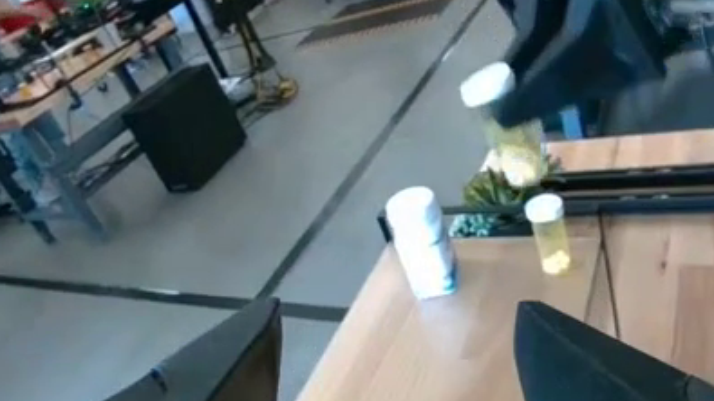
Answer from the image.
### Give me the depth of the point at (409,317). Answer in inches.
18.8

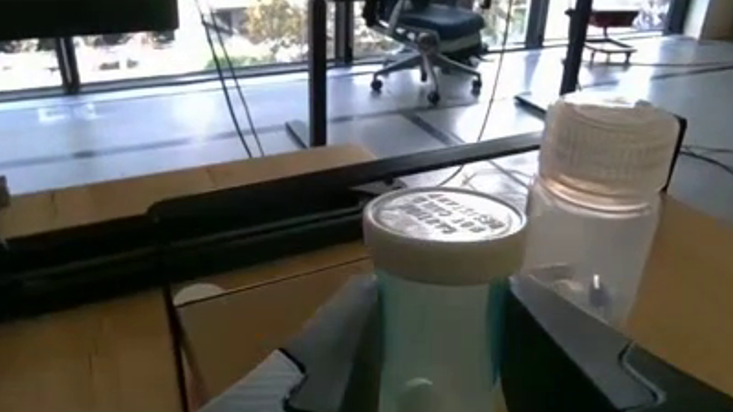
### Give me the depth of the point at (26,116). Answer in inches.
110.7

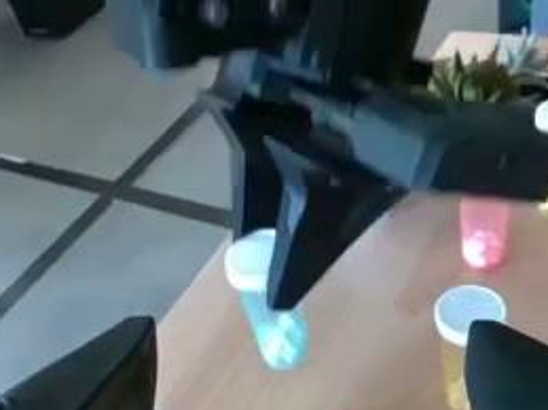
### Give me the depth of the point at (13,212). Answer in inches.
88.9

